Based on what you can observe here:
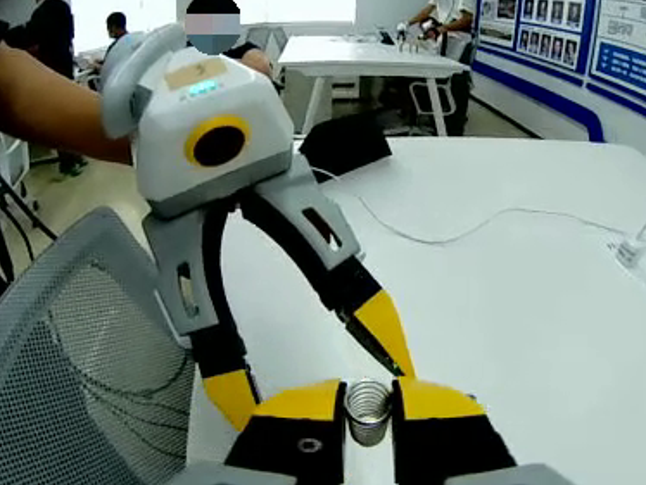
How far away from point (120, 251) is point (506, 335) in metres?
0.402

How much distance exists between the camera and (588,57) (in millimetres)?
2012

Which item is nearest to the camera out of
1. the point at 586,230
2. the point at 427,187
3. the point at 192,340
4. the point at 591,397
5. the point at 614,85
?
the point at 192,340

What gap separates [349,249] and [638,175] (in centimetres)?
96.6

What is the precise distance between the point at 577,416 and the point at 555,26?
134.10 inches

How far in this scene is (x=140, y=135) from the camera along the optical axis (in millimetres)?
127

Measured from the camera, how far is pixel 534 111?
2943 mm

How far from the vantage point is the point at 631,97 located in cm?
168.0

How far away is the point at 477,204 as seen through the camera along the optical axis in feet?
1.875

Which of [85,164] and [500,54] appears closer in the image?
[85,164]

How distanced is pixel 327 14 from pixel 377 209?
435.9 cm

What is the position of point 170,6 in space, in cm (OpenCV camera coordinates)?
(-210.0, -294.3, 367.6)

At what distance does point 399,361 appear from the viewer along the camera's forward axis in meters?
0.163

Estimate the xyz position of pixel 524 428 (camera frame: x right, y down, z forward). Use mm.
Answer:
(170, 171, 256)

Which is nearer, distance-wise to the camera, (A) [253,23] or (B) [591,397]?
(B) [591,397]

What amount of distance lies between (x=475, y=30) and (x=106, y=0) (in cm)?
499.3

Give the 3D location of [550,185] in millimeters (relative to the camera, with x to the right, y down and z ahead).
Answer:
(458, -110, 629)

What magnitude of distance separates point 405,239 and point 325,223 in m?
0.338

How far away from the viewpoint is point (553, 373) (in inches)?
11.68

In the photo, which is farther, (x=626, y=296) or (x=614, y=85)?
(x=614, y=85)

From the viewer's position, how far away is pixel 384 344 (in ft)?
0.540

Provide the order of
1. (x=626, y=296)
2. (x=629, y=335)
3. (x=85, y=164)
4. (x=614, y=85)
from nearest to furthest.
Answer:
(x=629, y=335) < (x=626, y=296) < (x=614, y=85) < (x=85, y=164)

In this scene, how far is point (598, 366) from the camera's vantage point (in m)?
0.291
